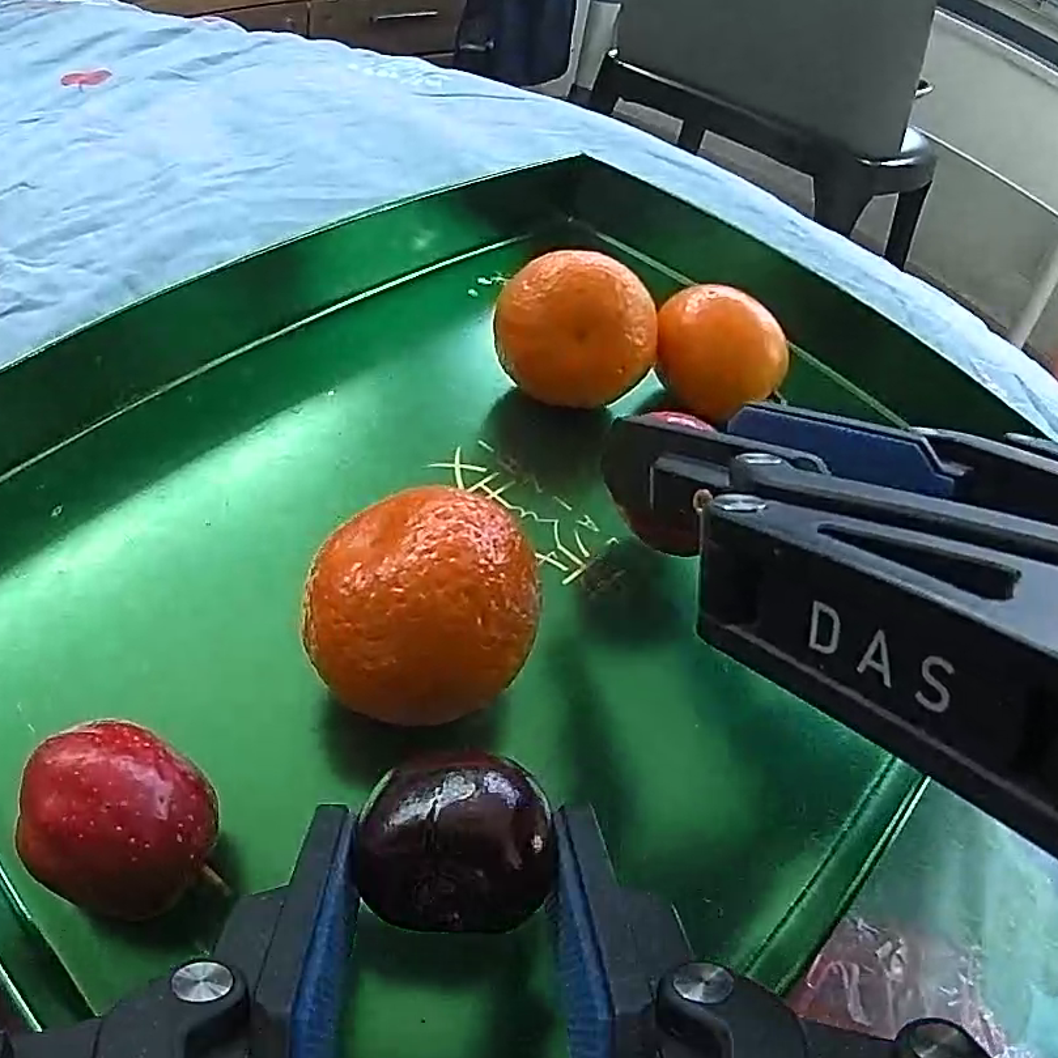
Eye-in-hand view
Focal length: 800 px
In a mirrored copy of this image, which would be further right, the dark purple plum or the small red fruit near (115, 815)?

the small red fruit

If the small red fruit near (115, 815) and the dark purple plum were packed in a box in reverse order from how the photo shows them, which side would the dark purple plum be on, left or right?

left

